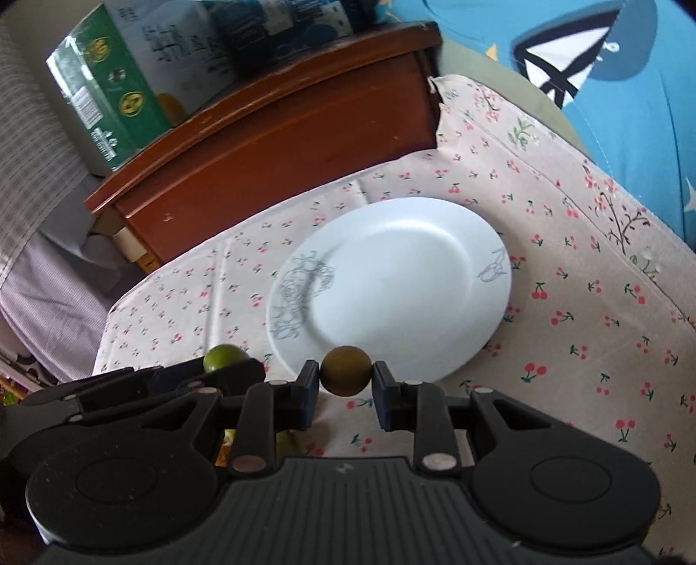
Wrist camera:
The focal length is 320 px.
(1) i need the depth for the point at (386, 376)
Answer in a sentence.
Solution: It's roughly 0.12 metres from the lens.
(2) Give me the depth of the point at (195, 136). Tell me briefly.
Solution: Maybe 0.30 metres.
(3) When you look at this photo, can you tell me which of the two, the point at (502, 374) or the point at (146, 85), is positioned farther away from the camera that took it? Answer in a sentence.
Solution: The point at (146, 85) is farther.
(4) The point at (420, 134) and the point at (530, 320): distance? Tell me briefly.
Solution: Somewhere around 0.28 metres.
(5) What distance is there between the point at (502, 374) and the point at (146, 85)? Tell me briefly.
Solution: 0.42 metres
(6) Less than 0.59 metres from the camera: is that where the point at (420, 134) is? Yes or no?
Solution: Yes
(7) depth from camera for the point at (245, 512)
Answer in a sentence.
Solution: The point at (245, 512) sits about 0.04 metres away.
